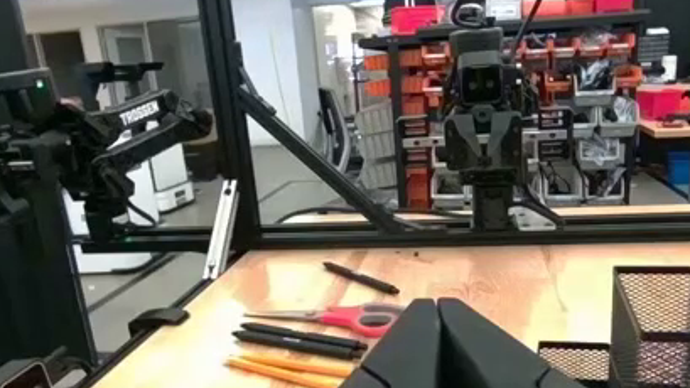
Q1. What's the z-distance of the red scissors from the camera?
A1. Approximately 545 mm.

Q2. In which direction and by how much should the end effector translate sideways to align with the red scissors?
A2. Approximately 23 mm to the left.

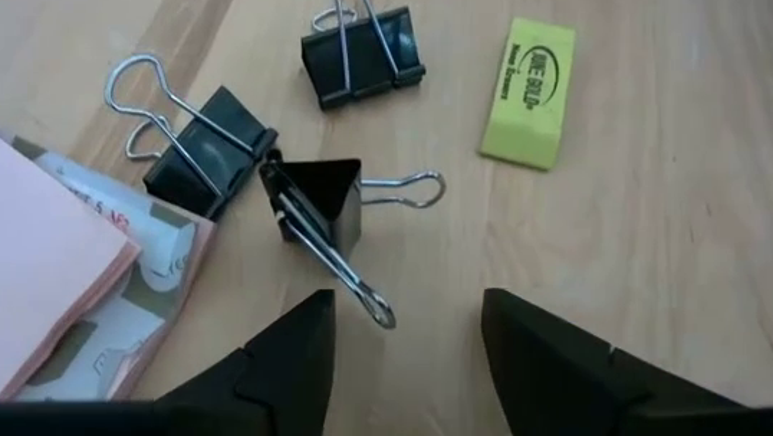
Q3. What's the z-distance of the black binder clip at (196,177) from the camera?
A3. Approximately 118 mm.

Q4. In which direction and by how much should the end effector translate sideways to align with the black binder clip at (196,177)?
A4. Approximately 53 mm to the left.

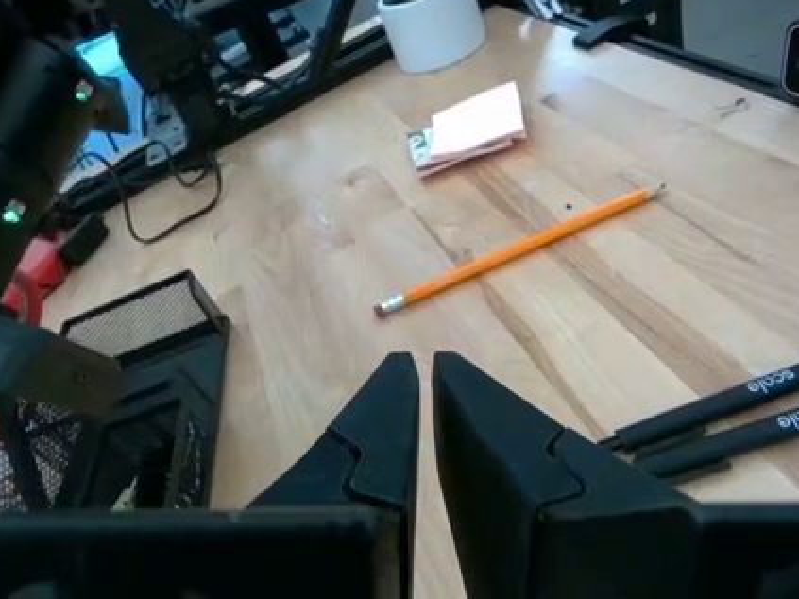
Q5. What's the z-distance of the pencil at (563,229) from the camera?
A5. Approximately 366 mm.

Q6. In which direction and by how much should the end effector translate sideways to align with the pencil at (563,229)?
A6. Approximately 111 mm to the right.

